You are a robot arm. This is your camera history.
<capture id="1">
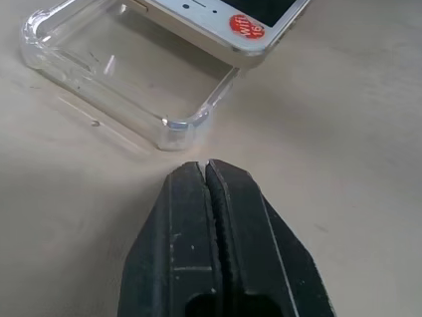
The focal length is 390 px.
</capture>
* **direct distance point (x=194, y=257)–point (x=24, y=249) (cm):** 4
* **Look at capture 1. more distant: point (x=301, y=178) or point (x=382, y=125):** point (x=382, y=125)
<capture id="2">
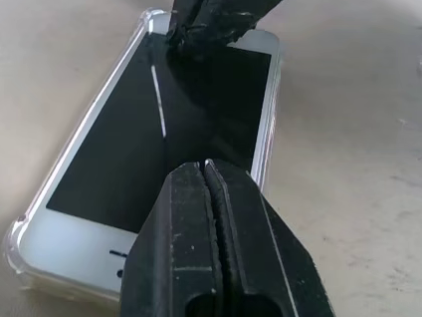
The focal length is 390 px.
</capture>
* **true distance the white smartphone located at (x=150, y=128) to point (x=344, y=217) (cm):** 6
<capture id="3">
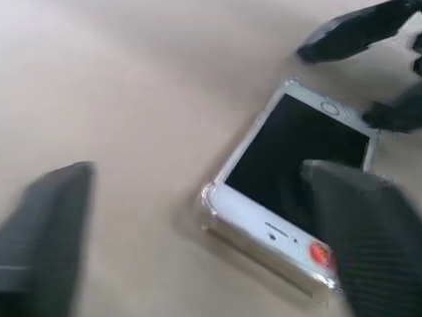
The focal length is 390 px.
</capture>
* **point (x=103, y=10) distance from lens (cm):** 22
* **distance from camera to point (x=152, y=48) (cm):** 21
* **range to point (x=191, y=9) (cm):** 26
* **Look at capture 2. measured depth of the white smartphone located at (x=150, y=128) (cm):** 12
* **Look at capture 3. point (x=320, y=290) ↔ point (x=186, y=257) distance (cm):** 5
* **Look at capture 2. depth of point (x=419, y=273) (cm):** 11
